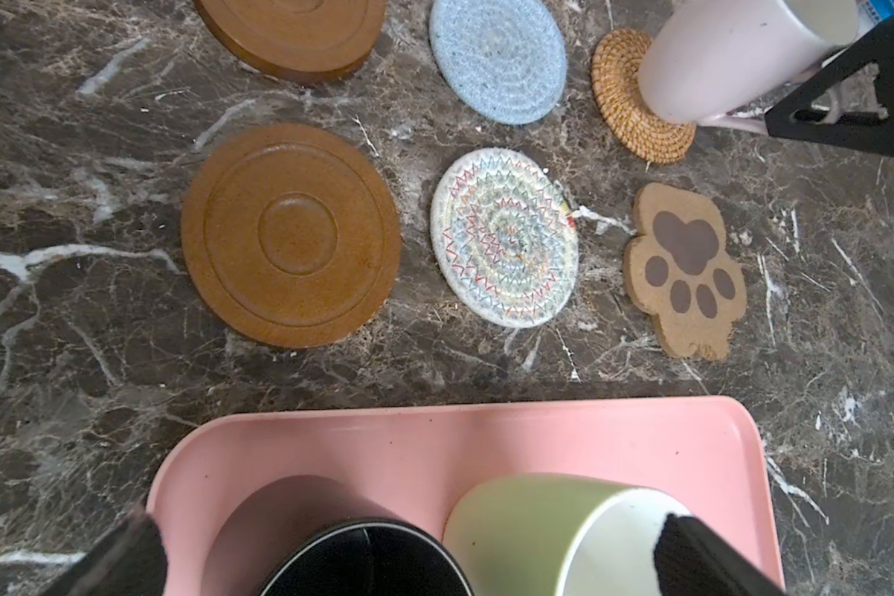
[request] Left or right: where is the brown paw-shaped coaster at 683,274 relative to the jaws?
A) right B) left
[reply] A
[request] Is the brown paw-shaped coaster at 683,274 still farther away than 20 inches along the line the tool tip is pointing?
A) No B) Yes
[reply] A
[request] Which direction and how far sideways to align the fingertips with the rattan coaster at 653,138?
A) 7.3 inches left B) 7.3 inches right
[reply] B
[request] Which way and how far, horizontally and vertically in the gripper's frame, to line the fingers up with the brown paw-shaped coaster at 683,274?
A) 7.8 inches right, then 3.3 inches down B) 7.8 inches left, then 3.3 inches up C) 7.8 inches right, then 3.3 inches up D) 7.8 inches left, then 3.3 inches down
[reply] A
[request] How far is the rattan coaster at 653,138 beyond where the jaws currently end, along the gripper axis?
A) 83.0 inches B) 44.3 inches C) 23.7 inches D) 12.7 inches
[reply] D
